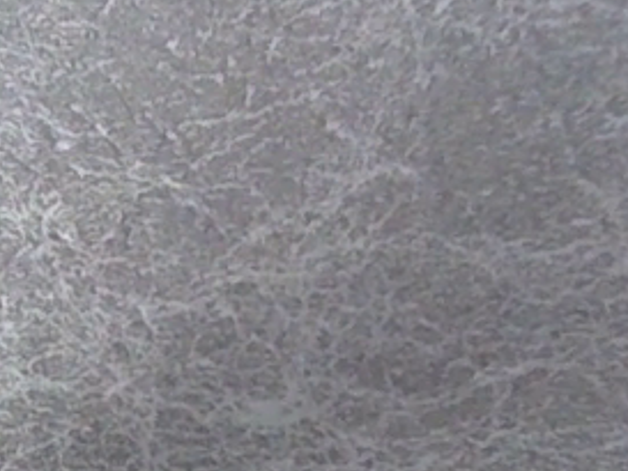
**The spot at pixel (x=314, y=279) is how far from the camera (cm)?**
It's 7.1 cm away.

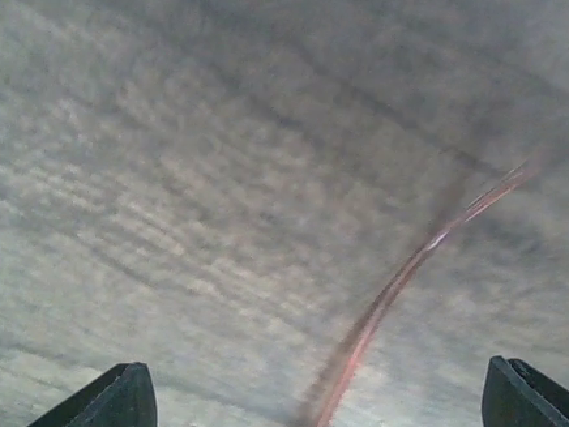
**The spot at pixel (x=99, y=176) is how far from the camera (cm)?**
It's 17.5 cm away.

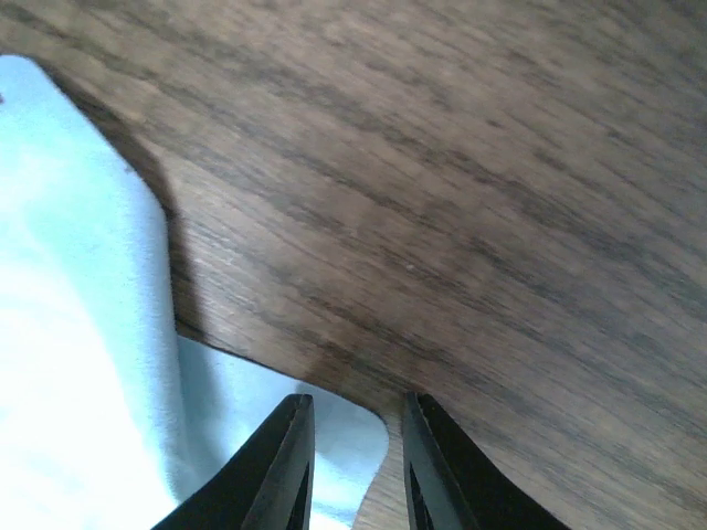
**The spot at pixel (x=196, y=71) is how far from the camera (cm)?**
It's 7.8 cm away.

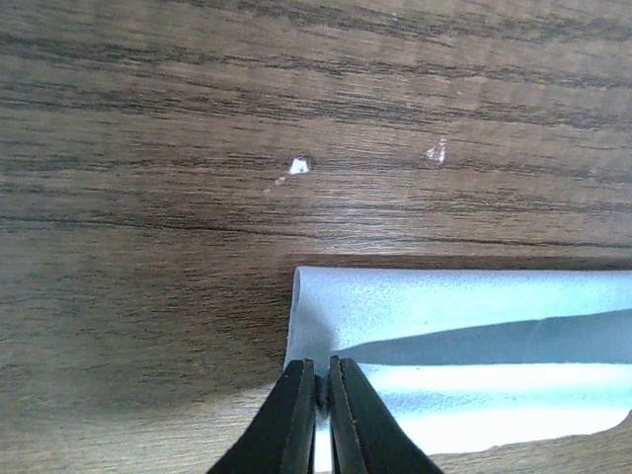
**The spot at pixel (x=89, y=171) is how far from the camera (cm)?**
It's 7.5 cm away.

